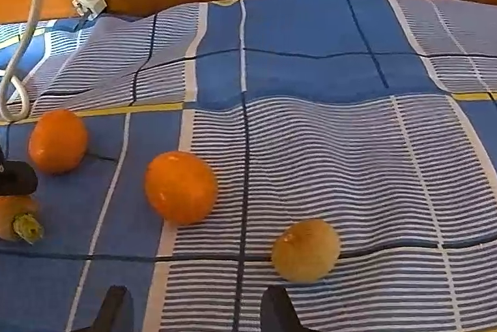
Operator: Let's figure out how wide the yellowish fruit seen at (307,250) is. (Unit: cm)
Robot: 2.8
